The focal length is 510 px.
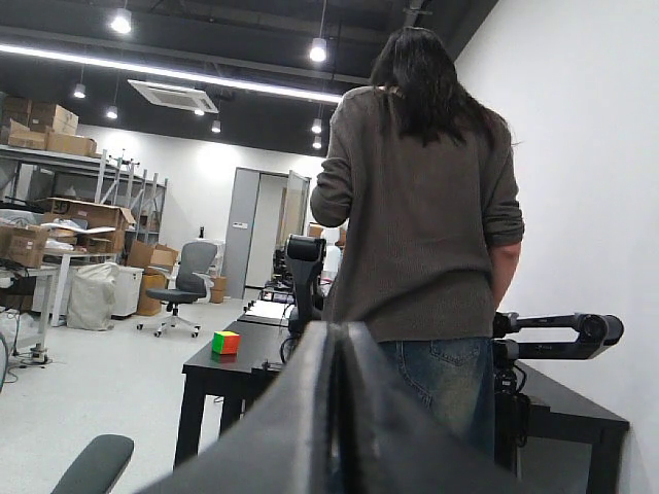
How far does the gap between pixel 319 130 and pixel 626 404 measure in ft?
19.843

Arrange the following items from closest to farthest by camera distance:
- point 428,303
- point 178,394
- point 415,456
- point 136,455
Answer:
point 415,456 < point 428,303 < point 136,455 < point 178,394

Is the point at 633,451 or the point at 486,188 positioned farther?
the point at 633,451

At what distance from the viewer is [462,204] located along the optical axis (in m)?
1.129

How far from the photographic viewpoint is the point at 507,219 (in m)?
1.173

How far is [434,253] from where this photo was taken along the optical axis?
1103 millimetres

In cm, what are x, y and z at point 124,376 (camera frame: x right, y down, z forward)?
(-139.9, 102.8, 347.6)

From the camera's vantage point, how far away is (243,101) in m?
6.994

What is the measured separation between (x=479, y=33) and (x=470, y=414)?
2.812m

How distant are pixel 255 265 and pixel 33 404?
4008 mm

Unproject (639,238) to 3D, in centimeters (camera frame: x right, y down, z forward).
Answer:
(84.1, 3.7, 139.5)

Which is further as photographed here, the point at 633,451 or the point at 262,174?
the point at 262,174

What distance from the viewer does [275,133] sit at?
7.002 meters

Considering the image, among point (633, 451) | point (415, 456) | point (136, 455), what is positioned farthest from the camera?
point (136, 455)

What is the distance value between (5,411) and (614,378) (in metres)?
2.843

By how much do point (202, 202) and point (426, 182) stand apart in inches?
237.77

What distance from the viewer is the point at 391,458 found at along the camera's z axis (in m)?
0.066

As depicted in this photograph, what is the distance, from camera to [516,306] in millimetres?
2170

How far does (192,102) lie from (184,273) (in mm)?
2433

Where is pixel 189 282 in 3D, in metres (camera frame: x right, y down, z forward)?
(-1.387, 0.571, 5.034)

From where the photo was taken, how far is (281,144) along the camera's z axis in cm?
700.2

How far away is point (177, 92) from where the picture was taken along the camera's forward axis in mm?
6137

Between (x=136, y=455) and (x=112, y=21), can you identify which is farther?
(x=112, y=21)
